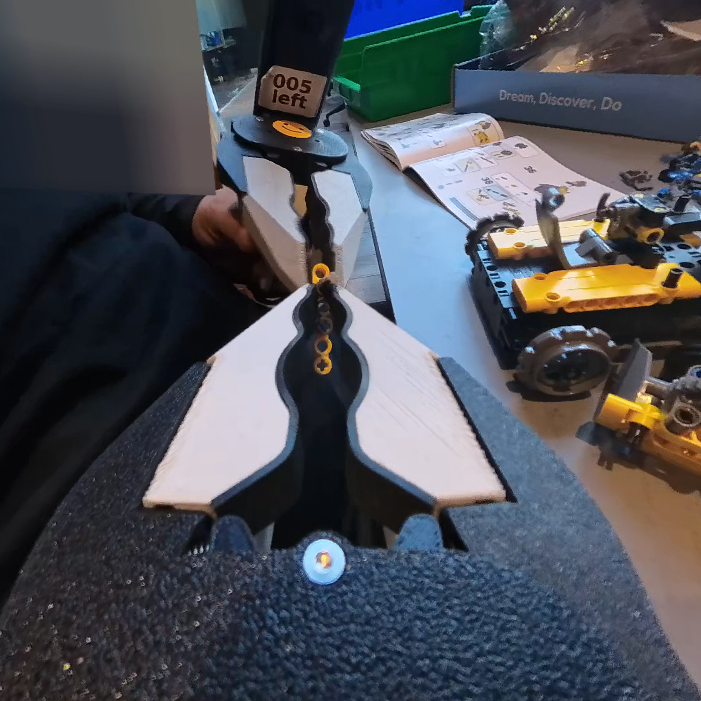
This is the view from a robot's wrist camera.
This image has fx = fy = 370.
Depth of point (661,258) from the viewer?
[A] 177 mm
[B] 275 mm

[A] 177 mm

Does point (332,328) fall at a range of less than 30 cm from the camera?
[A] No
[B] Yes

[B] Yes

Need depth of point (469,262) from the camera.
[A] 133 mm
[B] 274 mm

[B] 274 mm

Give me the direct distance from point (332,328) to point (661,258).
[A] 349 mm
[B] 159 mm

[B] 159 mm

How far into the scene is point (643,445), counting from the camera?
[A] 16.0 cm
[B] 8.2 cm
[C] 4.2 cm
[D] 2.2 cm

[A] 16.0 cm

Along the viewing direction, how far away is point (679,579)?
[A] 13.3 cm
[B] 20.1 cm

[A] 13.3 cm

